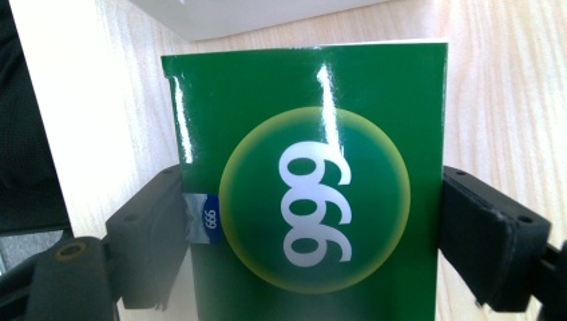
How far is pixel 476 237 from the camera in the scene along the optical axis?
0.072 m

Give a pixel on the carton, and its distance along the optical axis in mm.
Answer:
(314, 201), 81 mm

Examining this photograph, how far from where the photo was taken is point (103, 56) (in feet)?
0.580

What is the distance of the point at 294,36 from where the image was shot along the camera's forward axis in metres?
0.175

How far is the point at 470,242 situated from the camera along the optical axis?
7.4 centimetres

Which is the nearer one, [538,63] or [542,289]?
[542,289]

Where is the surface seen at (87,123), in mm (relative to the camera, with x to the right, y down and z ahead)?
(-122, -23, 181)

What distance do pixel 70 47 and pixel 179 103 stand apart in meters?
0.152

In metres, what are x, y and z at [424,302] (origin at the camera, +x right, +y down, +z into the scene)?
(0.043, 0.043, 0.087)

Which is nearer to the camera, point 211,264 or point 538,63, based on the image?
point 211,264

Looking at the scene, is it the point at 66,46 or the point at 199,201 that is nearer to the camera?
the point at 199,201

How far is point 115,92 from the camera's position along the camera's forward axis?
17.8 centimetres

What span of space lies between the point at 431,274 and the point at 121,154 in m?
0.179

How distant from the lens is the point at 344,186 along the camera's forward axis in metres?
0.080

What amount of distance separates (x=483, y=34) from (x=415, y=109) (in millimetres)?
139

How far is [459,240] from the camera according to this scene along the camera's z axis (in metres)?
0.078

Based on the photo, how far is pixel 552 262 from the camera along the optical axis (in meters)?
0.062

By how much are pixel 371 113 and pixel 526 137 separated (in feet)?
0.522
